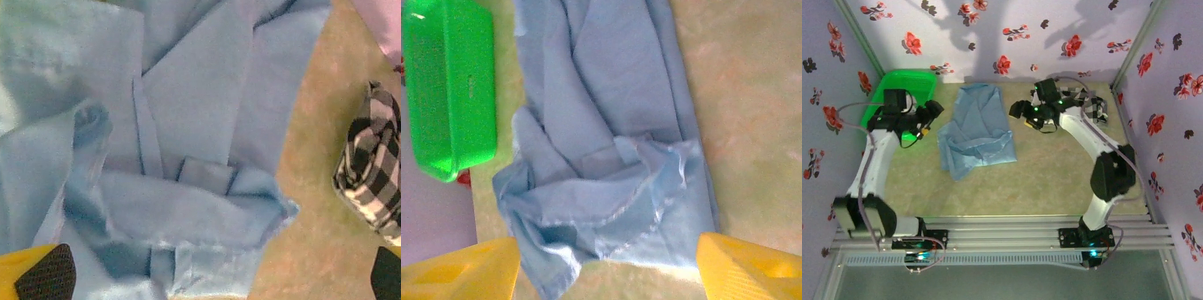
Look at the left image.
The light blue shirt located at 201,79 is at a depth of 33 centimetres.
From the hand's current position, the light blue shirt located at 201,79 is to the left.
